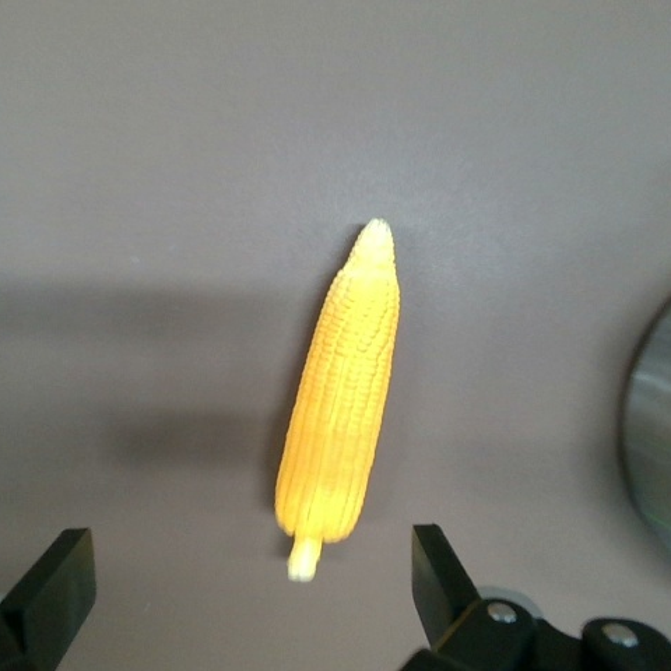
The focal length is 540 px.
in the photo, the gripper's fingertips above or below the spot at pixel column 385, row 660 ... above
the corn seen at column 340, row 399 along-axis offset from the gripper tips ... 10.7 cm
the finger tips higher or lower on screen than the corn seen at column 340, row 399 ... lower
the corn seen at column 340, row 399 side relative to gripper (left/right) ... right
